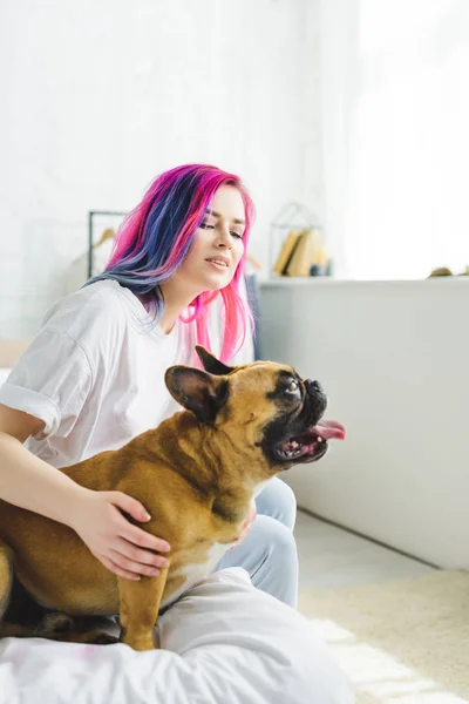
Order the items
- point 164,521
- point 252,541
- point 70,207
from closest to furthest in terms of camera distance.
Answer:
point 164,521 → point 252,541 → point 70,207

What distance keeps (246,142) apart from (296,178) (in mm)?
309

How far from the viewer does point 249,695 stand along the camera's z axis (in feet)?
3.44

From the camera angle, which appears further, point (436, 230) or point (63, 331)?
point (436, 230)

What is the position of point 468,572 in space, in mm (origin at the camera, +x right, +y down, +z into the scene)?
(725, 681, 2566)

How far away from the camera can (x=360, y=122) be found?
11.3 ft

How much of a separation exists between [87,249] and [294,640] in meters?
2.73

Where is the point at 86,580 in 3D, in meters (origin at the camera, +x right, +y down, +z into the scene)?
(-0.20, 0.31, 1.12)

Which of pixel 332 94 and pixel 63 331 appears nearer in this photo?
pixel 63 331

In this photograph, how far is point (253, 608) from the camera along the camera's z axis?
3.90 ft

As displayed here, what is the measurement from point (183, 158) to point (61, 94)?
0.61 metres

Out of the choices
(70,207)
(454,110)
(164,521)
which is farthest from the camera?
(70,207)

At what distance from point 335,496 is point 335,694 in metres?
2.13

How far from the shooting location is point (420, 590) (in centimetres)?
244

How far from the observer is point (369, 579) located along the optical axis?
257 cm

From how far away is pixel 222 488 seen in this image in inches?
43.3

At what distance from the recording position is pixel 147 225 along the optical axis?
1439 millimetres

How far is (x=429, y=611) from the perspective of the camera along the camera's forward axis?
2.27 meters

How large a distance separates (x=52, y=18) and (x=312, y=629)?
3027 millimetres

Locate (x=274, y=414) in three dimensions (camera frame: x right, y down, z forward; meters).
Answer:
(0.05, 0.08, 1.07)

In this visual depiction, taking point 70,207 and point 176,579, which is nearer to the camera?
point 176,579

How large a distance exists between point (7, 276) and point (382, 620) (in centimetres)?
211

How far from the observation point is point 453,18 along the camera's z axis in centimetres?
299
